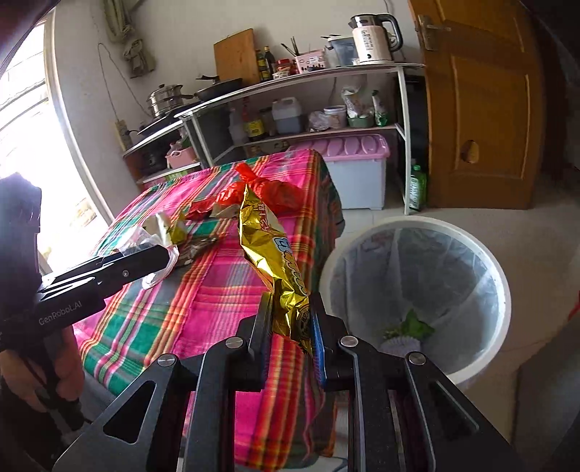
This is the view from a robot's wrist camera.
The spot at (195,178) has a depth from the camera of 55.8 cm.
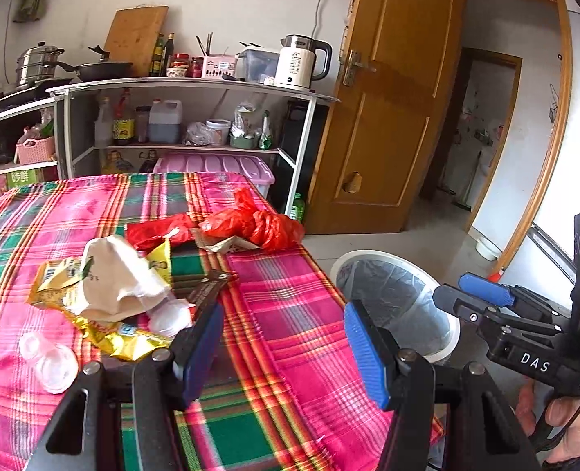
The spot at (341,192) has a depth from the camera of 129.0 cm.
